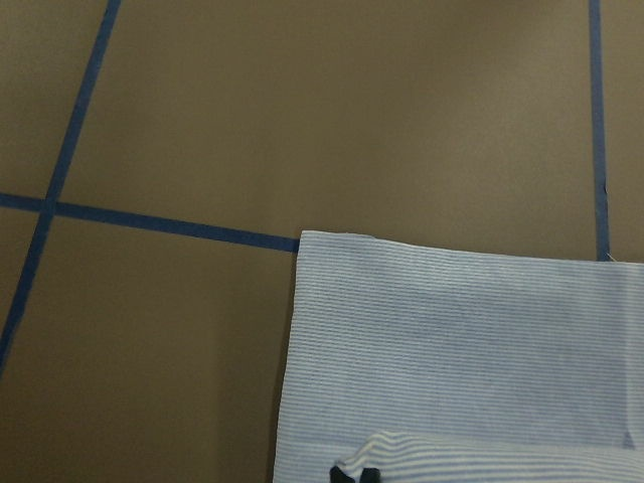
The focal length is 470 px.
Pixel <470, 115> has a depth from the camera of 36.6 centimetres.
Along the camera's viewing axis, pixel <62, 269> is 32.1 centimetres out.
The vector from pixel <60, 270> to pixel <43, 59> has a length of 17.1 centimetres.
